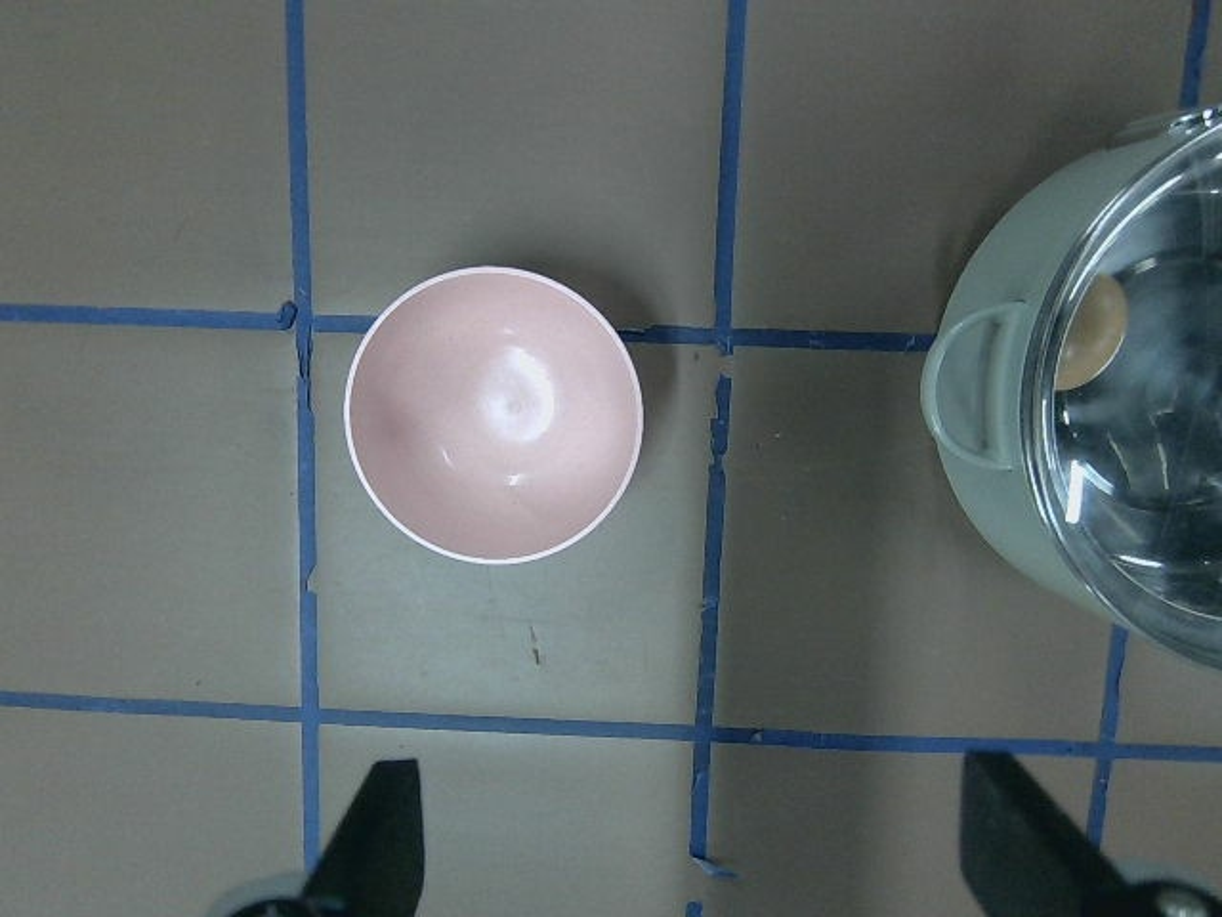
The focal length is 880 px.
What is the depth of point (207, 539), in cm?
52.3
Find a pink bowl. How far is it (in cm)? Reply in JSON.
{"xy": [493, 419], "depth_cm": 50.1}
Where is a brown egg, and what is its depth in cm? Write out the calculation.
Position in the image: (1100, 319)
Edges: (1068, 388), (1120, 284)
Size in pixels = sqrt((1120 - 1068)**2 + (388 - 284)**2) = 116 px
Physical size ~ 5.5 cm
Depth = focal length * physical size / size in pixels = 880 * 5.5 / 116 = 41.7 cm
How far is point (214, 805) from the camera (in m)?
0.549
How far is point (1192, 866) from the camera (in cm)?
53.5
